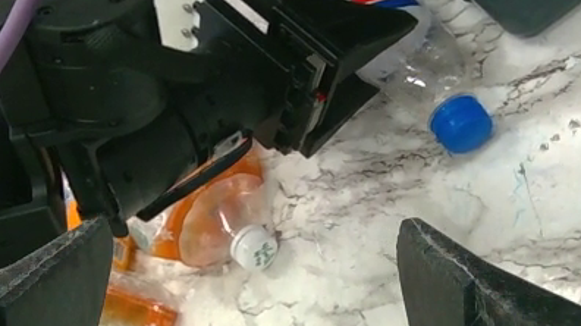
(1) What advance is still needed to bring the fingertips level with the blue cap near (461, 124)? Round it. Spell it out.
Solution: thirteen centimetres
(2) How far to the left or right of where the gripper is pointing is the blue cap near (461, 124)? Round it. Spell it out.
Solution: right eleven centimetres
